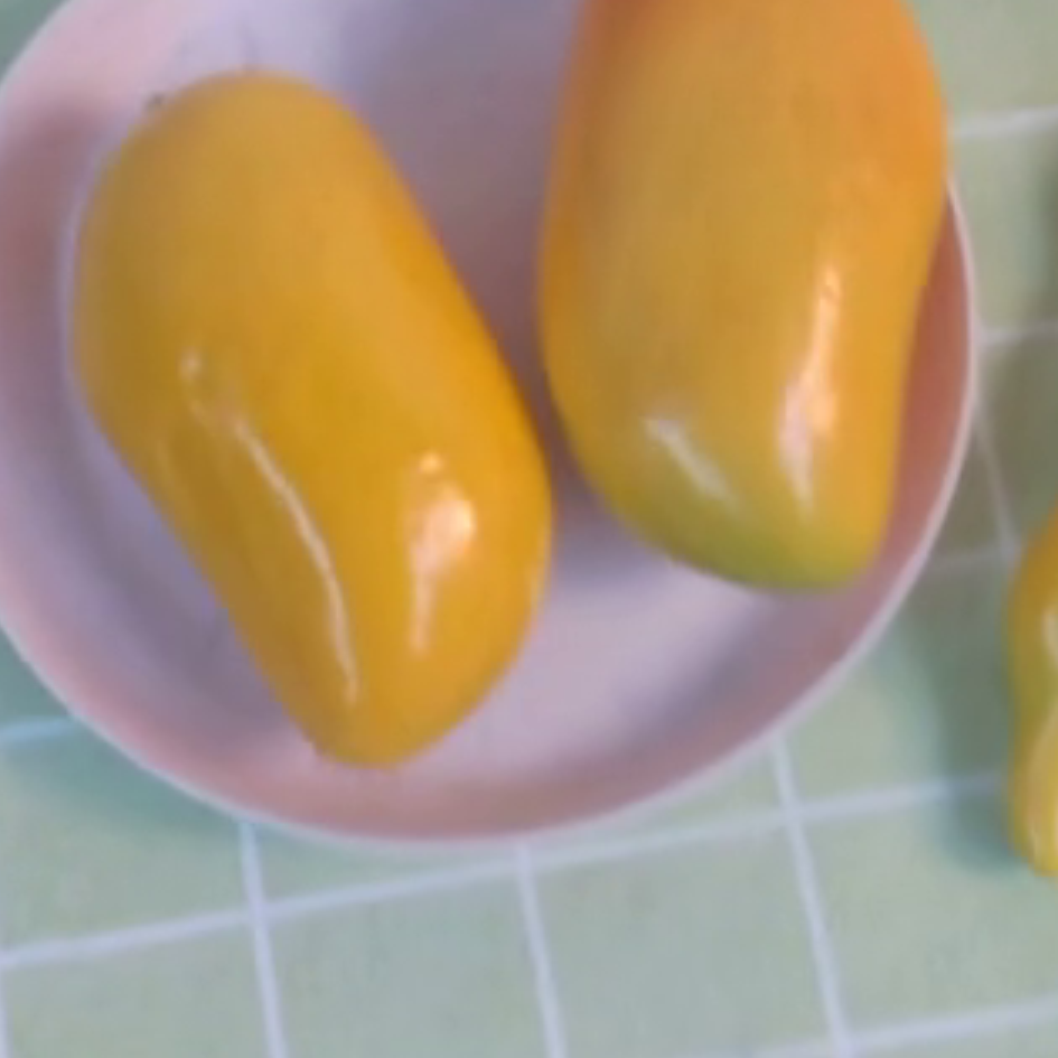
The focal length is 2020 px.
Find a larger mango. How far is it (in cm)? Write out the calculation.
Location: (290, 371)
Endpoints: (142, 127), (487, 687)
Size in pixels = √((487 − 142)² + (687 − 127)²) = 658 px
Physical size ≈ 10.9 cm
Distance = focal length × physical size / size in pixels = 2020 × 10.9 / 658 = 33.5 cm
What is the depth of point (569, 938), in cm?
35.5
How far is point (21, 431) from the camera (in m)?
0.374
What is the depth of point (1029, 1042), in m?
0.346
